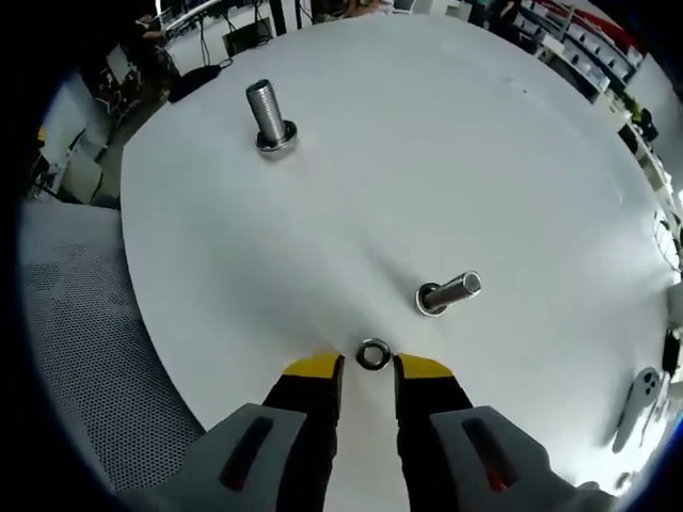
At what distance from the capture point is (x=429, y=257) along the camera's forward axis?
0.137 m

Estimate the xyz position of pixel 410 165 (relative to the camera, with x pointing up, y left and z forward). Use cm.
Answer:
(7.0, -4.0, 15.9)

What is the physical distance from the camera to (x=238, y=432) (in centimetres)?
4.1

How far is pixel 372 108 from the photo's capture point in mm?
182

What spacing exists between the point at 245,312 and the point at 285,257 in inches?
1.71

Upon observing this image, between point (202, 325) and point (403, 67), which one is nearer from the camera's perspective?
point (202, 325)

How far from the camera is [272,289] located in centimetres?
13.1

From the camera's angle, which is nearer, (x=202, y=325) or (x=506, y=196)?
(x=202, y=325)

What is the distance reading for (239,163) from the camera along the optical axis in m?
0.162

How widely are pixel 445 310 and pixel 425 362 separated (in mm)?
42

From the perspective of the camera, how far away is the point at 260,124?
13.1cm

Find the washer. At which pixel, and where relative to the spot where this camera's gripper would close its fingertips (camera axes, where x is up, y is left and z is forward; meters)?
(372, 354), offset (0.000, 0.003, -0.008)

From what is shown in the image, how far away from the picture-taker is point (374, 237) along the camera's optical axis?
141mm

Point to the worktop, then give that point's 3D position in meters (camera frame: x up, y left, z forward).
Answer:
(448, 139), at (0.105, -0.081, 0.170)

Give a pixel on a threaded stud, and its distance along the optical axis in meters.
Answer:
(449, 291), 0.086 meters

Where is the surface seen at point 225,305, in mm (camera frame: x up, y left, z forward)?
(-32, 86, 127)

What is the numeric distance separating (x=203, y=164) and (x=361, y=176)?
0.153m

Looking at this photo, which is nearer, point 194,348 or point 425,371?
point 425,371

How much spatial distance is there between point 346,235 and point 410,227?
0.042 metres

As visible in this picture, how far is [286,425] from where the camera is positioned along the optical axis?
0.049 meters
